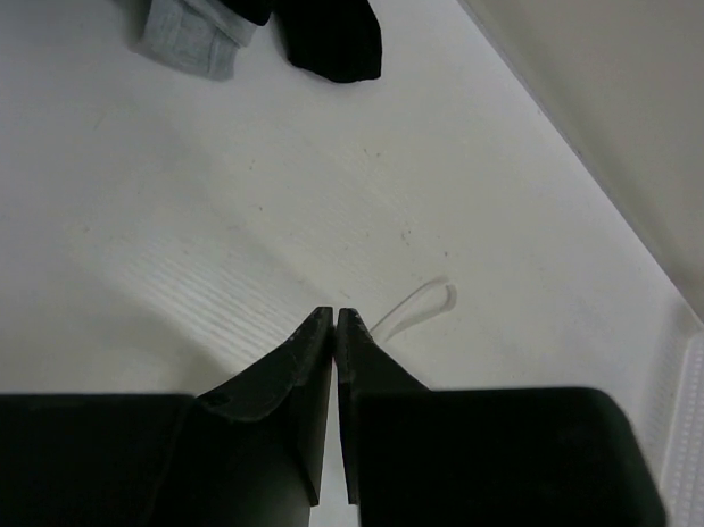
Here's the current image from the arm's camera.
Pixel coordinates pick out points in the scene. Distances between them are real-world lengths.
### Please give distance of pixel 389,232 from pixel 495,185. Answer in a sentence.
It comes to 5.1 inches.

### Tell me the distance from the viewpoint to pixel 413,60. Tell me briefly.
Maybe 13.2 inches.

### Find the depth of pixel 448,19. Answer in a sentence.
Pixel 448,19 sits about 14.3 inches away.

### How much distance separates the camera from pixel 495,185? Tell me briefly.
15.0 inches.

### Camera-to-pixel 274,130 range? Tell me briefly.
Depth: 10.3 inches.

### At what distance from the camera does pixel 389,232 appear? Answer in a sentence.
That's 12.1 inches.

